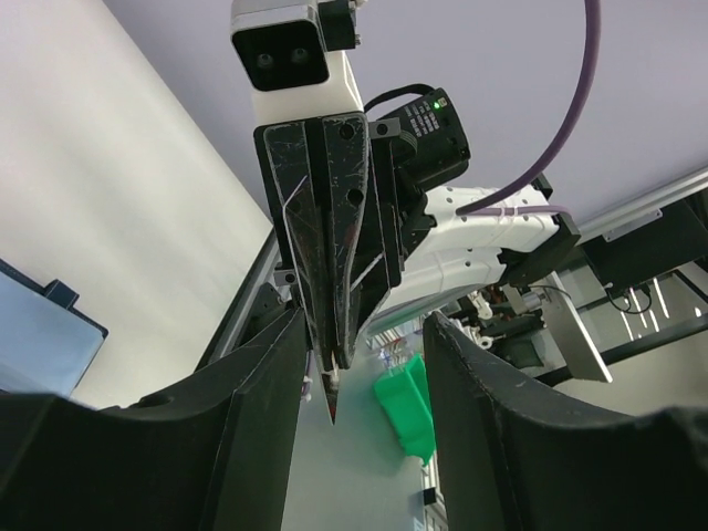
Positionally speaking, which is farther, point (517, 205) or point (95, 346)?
point (517, 205)

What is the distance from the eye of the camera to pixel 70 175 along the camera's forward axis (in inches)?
16.68

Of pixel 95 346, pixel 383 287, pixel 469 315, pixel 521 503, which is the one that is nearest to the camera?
pixel 521 503

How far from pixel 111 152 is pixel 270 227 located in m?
0.308

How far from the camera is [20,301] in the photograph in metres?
0.312

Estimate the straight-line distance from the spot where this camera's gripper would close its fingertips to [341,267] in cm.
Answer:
5.3

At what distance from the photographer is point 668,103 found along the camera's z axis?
679 millimetres

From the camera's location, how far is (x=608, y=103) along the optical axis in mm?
684

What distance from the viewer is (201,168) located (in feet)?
2.118

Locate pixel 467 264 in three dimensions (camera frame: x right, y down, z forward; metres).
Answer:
(0.130, -0.002, 0.522)

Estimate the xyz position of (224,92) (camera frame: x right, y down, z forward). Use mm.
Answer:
(-224, -287, 710)

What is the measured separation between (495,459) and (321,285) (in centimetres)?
13.2

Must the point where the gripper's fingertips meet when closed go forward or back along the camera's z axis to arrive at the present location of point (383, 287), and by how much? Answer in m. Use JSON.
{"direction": "forward", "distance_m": 0.100}

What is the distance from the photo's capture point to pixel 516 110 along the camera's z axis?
0.702 meters

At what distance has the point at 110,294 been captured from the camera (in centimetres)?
40.5

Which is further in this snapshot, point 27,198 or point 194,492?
point 27,198

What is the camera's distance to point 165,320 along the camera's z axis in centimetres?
45.3

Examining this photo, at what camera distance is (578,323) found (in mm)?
976

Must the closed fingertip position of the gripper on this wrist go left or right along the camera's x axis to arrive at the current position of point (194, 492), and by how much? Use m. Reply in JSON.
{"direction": "left", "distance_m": 0.025}

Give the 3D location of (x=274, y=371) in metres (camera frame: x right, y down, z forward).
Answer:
(-0.020, 0.025, 0.102)

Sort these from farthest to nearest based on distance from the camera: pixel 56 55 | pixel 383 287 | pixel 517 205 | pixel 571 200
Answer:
1. pixel 571 200
2. pixel 56 55
3. pixel 517 205
4. pixel 383 287

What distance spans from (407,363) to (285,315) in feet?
2.400

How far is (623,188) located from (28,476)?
889mm

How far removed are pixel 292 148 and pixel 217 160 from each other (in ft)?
1.745

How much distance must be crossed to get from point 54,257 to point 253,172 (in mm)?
442

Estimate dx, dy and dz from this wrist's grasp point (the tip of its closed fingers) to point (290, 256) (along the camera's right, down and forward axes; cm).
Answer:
(-4.2, -2.5, 11.0)

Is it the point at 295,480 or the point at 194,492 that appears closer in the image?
the point at 194,492
